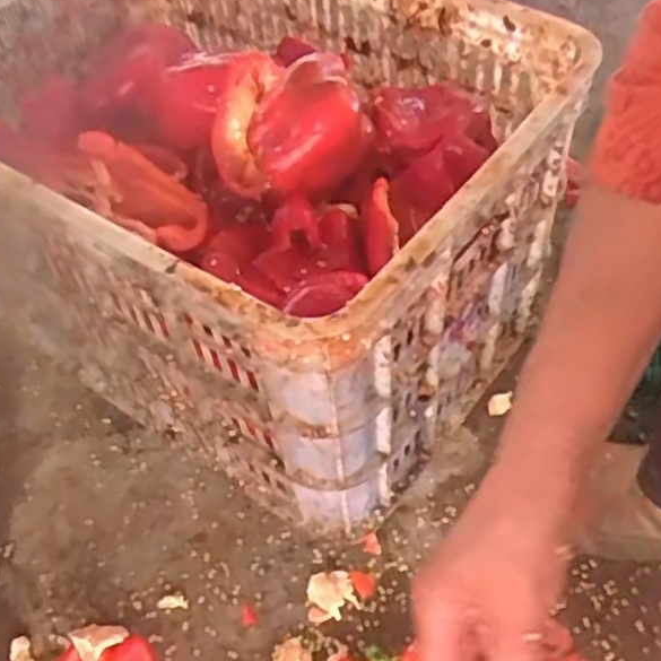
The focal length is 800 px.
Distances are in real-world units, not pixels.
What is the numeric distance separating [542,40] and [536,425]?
383 mm

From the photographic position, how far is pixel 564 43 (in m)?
0.610

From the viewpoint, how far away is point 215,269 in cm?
59.3

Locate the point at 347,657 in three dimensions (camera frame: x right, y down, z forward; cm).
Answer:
(1.3, 25.2, 60.0)

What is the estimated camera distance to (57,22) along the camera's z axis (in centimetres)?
79.4

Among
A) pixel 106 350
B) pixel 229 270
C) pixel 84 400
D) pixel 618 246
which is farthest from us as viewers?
pixel 84 400

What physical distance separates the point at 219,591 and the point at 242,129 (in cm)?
36.7

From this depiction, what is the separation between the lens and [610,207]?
0.370 metres

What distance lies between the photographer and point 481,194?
50.6 centimetres

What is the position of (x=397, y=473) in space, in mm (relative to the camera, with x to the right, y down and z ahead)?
(58, 124, 682)

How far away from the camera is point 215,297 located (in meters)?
0.459

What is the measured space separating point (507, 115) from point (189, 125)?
0.267 m

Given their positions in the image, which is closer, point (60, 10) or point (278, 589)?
point (278, 589)

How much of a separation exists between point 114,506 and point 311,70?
403 mm

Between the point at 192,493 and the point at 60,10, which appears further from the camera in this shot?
the point at 60,10

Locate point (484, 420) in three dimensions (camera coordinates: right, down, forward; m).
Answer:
(0.143, 0.085, 0.738)

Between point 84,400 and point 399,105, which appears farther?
point 84,400

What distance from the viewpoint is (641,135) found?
14.25 inches

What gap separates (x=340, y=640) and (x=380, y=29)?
524mm

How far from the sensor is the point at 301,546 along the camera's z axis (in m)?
0.667

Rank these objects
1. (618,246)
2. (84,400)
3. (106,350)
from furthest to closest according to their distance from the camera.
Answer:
(84,400) → (106,350) → (618,246)

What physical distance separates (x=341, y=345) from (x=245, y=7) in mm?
488

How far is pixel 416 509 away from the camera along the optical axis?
0.683 m
